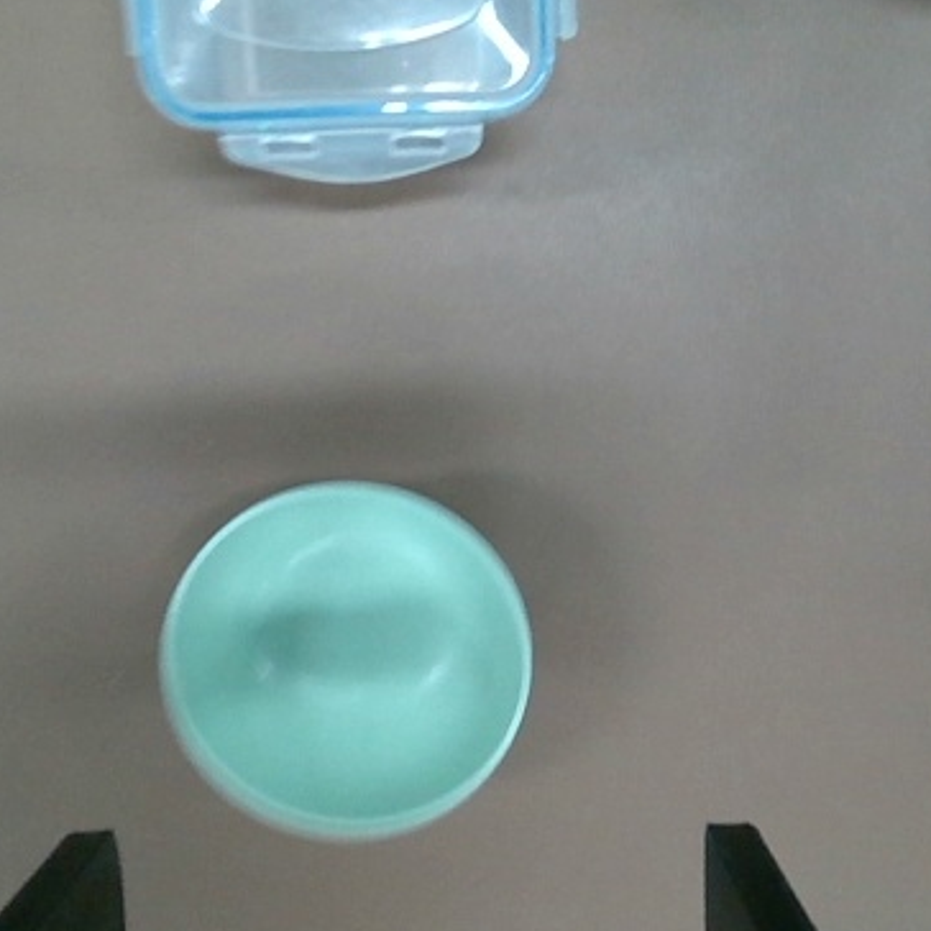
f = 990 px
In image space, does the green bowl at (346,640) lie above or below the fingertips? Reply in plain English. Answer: The green bowl at (346,640) appears above the fingertips in the image.
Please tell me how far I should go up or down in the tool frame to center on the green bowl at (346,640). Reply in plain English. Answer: The gripper should go 3.0 centimeters down.
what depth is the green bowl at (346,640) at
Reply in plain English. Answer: 39.8 centimeters from the camera.
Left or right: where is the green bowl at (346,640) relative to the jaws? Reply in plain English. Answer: That's left.
